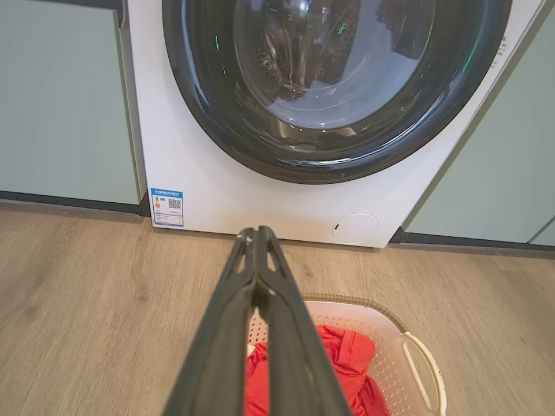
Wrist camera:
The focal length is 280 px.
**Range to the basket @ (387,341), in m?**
Approximately 0.470 meters.

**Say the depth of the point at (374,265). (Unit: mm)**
About 764 millimeters.

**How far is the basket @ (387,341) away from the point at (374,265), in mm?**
That's roughly 311 millimeters.

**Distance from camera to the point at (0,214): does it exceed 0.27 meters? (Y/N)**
Y

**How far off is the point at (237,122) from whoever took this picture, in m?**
It's 0.483 meters away.

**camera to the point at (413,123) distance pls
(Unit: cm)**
It's 49.6 centimeters away.

